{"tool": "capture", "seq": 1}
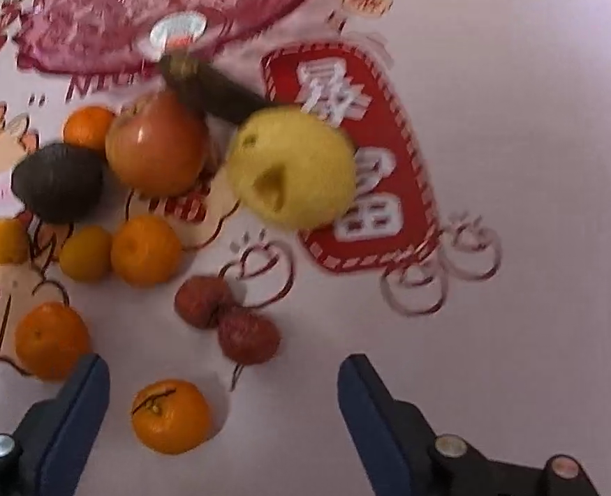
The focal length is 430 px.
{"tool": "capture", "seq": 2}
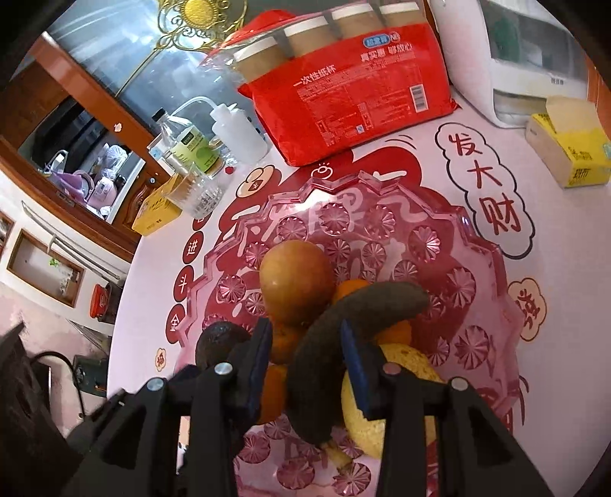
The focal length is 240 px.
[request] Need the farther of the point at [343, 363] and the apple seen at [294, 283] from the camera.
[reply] The apple seen at [294, 283] is the farther one.
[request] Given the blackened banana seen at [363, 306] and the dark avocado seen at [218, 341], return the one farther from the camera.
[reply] I think the dark avocado.
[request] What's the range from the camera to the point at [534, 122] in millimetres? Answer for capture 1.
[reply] I'd estimate 299 mm.
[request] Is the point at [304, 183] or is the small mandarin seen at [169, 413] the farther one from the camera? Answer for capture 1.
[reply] The point at [304, 183].
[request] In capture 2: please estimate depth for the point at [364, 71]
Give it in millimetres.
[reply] Somewhere near 205 mm.
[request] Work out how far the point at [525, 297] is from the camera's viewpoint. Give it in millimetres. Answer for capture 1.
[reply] Maybe 240 mm.
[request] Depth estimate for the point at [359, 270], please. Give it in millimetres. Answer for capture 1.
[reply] Roughly 248 mm.
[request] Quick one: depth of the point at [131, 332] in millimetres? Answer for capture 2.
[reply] Approximately 370 mm.
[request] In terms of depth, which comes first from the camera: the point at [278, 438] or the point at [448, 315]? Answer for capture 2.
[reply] The point at [448, 315] is closer.
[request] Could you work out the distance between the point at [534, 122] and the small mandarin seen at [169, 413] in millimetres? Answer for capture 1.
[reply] roughly 328 mm
